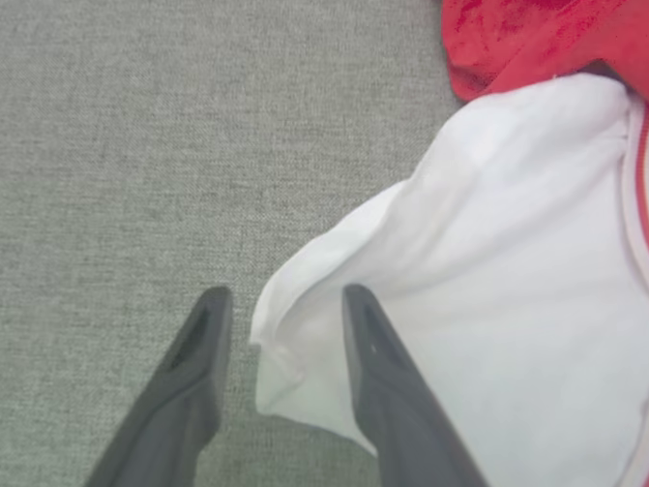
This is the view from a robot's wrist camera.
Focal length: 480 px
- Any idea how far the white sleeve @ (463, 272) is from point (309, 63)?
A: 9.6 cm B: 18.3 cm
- A
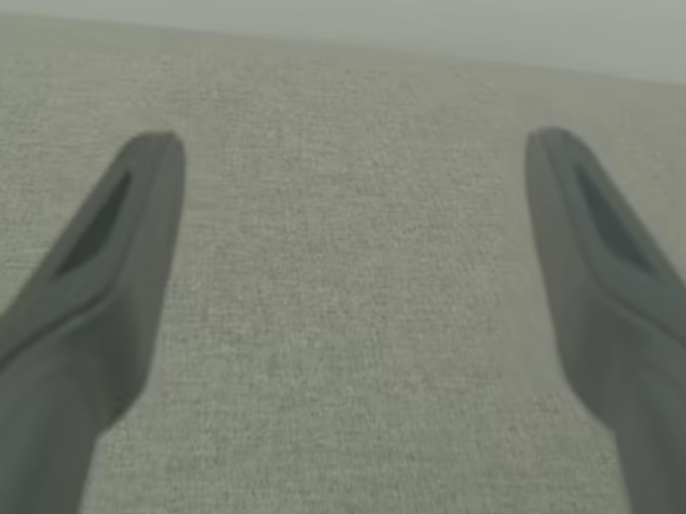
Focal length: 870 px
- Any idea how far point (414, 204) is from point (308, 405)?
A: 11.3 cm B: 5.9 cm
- A
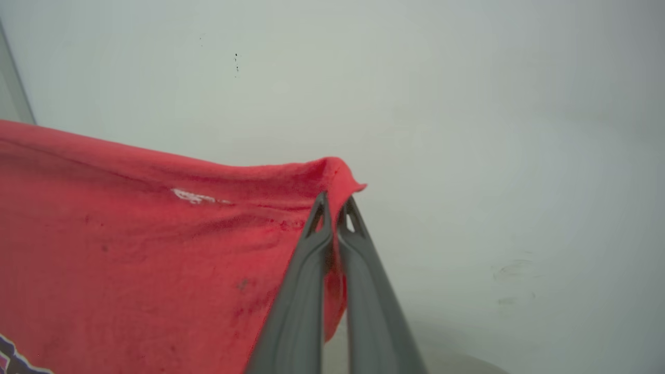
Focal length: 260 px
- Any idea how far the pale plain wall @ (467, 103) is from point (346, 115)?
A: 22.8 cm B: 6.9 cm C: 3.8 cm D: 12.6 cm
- A
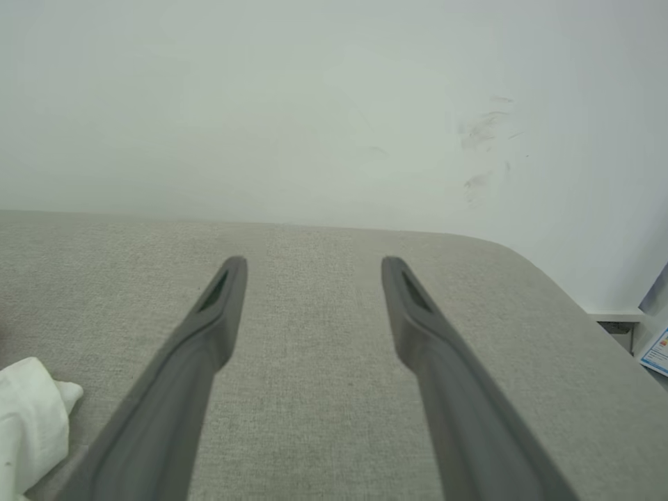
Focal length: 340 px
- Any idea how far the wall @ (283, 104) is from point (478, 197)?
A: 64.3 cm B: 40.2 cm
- B
